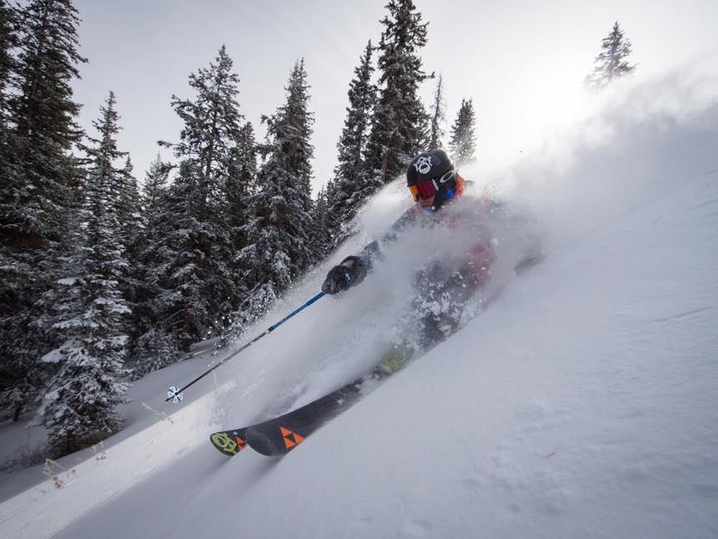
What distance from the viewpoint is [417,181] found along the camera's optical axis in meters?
4.65

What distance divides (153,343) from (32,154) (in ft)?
33.3

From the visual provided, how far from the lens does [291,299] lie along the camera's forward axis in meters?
12.0

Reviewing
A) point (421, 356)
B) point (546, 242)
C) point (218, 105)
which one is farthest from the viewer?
point (218, 105)

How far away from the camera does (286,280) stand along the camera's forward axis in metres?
14.0

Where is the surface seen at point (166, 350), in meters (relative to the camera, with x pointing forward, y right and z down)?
(15.09, -10.15, 4.27)

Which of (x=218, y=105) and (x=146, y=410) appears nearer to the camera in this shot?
(x=146, y=410)

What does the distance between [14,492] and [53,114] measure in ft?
52.1

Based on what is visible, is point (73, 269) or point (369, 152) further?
point (369, 152)

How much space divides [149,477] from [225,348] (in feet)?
30.5

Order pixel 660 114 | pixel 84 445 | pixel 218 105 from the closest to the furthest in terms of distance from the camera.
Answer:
pixel 660 114 < pixel 84 445 < pixel 218 105

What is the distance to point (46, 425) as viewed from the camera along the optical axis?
9.79 metres

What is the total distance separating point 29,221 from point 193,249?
6188 millimetres

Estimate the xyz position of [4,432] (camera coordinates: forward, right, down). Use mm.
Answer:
(12174, -15388, 7067)

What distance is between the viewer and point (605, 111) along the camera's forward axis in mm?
6914

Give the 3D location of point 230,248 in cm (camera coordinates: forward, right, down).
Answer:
(1913, -853, -143)

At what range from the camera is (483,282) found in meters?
4.04

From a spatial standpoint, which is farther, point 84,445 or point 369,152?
point 369,152

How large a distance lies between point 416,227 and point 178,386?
36.6 feet

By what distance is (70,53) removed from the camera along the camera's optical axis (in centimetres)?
1399

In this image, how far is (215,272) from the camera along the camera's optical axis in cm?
1681

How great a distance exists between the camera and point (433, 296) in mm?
4158

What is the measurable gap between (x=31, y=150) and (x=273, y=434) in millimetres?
18163
